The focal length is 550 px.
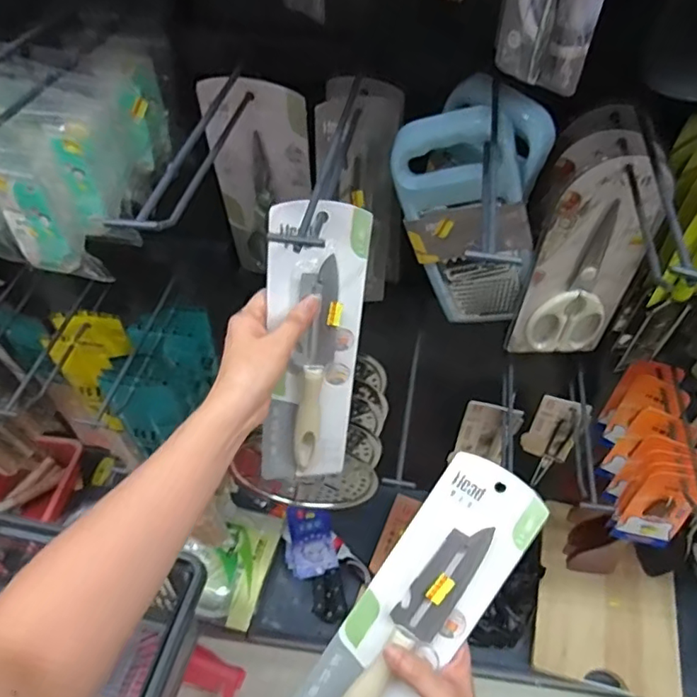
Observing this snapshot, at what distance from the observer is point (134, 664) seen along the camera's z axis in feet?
2.951

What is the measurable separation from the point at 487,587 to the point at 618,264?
0.396 metres

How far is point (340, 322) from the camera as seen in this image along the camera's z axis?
0.516m

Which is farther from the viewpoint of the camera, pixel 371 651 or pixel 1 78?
pixel 1 78

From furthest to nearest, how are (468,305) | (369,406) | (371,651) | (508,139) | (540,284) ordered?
(369,406), (468,305), (540,284), (508,139), (371,651)

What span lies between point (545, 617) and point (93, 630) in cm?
117.8

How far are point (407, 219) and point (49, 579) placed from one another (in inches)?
18.71

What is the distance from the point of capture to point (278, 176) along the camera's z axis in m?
0.690

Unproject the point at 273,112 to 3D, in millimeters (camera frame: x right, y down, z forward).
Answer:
(-81, -258, 641)

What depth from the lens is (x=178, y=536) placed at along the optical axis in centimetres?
42.0

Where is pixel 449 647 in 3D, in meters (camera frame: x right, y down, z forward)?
(0.081, 0.239, 0.421)

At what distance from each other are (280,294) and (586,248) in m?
0.339

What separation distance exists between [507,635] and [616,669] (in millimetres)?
301

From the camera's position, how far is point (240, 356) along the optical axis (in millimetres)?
466

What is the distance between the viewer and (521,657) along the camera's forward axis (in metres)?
1.215

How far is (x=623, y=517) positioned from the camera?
30.23 inches

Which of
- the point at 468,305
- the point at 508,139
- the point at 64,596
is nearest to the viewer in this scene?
the point at 64,596

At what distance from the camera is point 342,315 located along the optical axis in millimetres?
516

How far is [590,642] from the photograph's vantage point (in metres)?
1.212

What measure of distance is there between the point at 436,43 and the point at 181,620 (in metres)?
0.789

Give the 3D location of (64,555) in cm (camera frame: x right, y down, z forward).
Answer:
(-19.1, 14.0, 37.3)

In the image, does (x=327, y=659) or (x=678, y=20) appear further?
(x=327, y=659)

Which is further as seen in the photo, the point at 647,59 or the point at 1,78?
the point at 1,78
